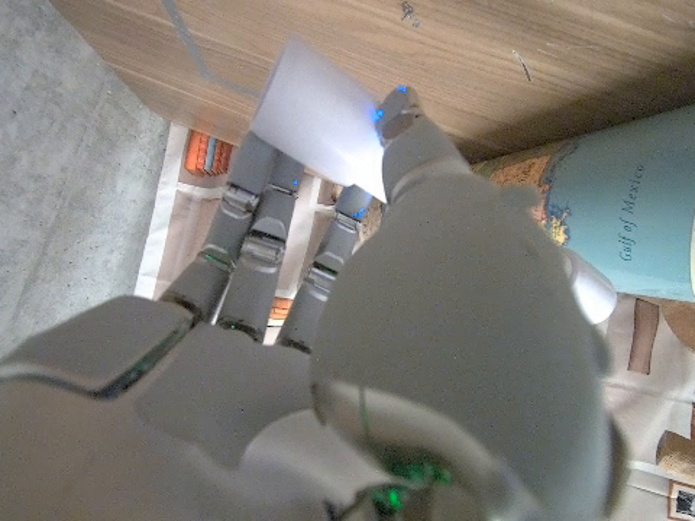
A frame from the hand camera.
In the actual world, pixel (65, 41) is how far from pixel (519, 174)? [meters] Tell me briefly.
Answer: The distance of pixel (65, 41) from pixel (519, 174) is about 0.66 meters.
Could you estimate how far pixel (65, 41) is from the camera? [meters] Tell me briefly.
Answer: From the lens, pixel (65, 41) is about 0.47 meters away.
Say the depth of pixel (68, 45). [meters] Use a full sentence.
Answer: From where the picture was taken, pixel (68, 45) is about 0.48 meters away.
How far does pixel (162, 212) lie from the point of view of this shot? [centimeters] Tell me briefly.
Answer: Pixel (162, 212) sits 72 centimeters from the camera.
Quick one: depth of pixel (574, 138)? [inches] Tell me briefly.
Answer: Pixel (574, 138) is at a depth of 13 inches.
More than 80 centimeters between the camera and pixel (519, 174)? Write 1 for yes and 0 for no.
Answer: 0
